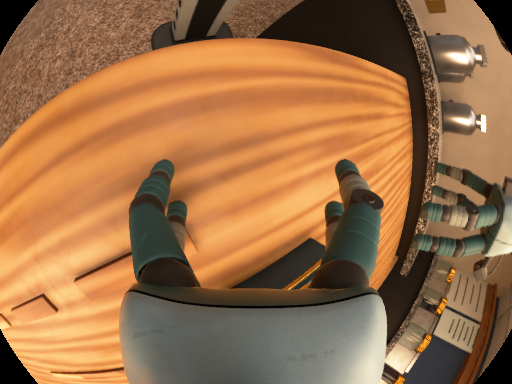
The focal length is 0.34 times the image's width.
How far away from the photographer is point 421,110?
41.0 cm

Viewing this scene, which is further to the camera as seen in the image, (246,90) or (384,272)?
(384,272)

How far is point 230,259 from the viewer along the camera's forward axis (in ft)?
0.61

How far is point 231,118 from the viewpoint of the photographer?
0.496ft

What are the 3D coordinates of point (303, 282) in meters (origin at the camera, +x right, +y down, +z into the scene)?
(0.056, 0.106, 0.181)

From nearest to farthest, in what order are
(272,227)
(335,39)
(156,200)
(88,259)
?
(156,200) → (88,259) → (272,227) → (335,39)

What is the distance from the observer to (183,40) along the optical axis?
570 millimetres

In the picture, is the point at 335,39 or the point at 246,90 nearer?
the point at 246,90

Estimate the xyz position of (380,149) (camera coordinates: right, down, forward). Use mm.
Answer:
(283, -97, 319)

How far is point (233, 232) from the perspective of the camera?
18.1 cm

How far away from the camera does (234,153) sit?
0.529ft

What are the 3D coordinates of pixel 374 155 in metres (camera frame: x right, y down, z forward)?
(0.251, -0.077, 0.306)

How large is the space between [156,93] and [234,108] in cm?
7.3

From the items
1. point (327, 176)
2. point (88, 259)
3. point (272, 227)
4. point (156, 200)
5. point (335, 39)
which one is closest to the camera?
point (156, 200)

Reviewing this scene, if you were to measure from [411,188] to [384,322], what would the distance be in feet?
2.89

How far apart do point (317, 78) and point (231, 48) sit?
12.1 cm

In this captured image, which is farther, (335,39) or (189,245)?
(335,39)

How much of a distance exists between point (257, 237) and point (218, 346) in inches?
7.00

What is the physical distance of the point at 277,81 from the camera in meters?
0.16

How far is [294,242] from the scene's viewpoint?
0.763ft

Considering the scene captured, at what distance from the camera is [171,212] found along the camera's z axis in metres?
0.12

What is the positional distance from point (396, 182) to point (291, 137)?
47.7cm

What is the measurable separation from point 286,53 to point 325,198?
0.670 feet
